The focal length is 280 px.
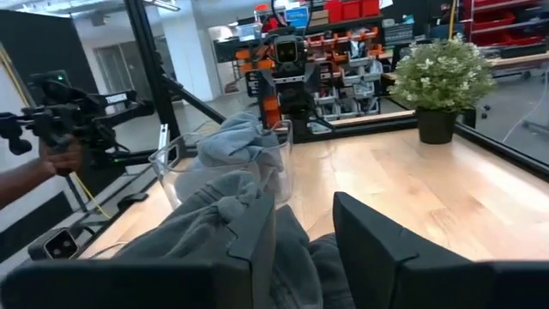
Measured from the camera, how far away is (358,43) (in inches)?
85.29

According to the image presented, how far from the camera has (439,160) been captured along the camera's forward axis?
1.703 feet

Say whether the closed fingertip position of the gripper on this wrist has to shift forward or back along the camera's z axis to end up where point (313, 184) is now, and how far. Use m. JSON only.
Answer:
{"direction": "forward", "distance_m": 0.413}

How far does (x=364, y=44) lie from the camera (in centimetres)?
216.7

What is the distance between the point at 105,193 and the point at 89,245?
109.10 inches

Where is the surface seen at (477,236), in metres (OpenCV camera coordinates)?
(0.240, 0.096, 0.325)

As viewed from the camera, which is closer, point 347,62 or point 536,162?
point 536,162

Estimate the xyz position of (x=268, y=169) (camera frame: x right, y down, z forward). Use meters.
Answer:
(-0.012, 0.022, 0.465)

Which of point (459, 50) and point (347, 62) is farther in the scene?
point (347, 62)

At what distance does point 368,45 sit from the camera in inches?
85.92

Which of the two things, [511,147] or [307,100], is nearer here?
[511,147]

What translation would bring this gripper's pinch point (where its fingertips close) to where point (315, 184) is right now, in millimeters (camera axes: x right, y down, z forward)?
(64, 34, 412)

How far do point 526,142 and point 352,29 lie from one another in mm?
1757

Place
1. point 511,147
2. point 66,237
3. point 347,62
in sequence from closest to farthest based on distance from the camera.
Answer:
point 66,237, point 511,147, point 347,62

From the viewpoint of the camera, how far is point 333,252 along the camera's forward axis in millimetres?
204

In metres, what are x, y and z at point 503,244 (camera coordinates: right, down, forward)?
(0.256, 0.099, 0.308)

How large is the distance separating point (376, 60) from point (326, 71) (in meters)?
1.84

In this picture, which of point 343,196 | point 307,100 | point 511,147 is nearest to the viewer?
point 343,196

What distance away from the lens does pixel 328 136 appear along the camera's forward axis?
29.30 inches

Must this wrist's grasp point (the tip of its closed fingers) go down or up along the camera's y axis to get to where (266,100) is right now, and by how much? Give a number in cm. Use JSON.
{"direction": "up", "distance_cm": 13.6}

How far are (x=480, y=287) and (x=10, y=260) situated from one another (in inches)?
107.35

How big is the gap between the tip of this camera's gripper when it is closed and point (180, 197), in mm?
423

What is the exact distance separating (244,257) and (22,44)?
3184 mm

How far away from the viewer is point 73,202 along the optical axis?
2.49 meters

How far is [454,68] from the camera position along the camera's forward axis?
0.51m

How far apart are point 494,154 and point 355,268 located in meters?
0.56

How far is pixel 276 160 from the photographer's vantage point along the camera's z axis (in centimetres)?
46.1
